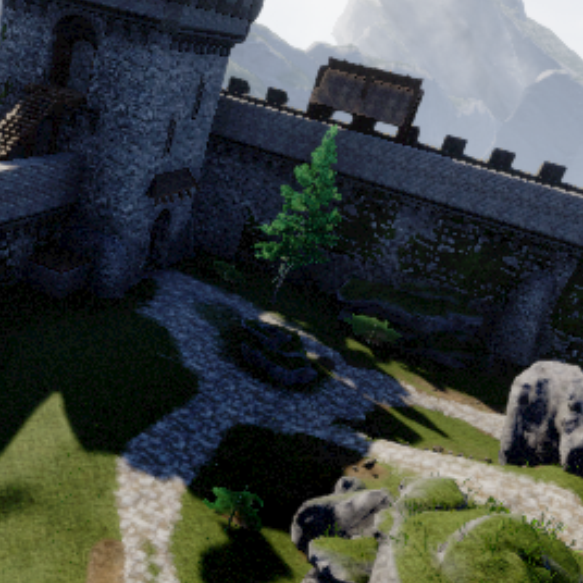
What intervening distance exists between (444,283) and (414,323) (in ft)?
19.5

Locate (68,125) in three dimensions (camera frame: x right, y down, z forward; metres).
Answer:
(-11.98, -8.97, 36.03)

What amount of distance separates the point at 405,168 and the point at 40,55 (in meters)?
23.1

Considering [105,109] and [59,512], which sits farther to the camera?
[105,109]

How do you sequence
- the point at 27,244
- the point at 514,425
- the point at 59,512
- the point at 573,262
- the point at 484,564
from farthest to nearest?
the point at 573,262
the point at 27,244
the point at 514,425
the point at 59,512
the point at 484,564

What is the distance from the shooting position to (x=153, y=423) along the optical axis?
26.7 metres

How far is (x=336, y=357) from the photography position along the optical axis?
38.4 m

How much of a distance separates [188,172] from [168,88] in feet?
24.0

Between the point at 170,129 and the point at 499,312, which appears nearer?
the point at 170,129

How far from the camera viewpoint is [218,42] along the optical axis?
40082 mm

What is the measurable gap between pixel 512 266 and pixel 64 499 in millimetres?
33160

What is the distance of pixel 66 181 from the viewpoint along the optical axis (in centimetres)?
3528

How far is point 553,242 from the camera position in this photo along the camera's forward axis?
149 feet

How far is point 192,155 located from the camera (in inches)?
1689

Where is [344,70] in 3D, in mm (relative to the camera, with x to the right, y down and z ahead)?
(2943, -14263, 47714)

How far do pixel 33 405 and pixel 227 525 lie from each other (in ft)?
30.0

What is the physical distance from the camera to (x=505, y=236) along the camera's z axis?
152ft

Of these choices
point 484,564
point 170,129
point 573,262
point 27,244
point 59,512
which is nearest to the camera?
point 484,564

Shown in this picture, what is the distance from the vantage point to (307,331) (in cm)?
4070

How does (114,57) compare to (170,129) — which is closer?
(114,57)

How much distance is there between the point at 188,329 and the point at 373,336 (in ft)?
37.9

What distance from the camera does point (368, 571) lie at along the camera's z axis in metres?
19.1

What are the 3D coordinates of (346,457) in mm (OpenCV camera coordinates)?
(1807, 6057, 26114)
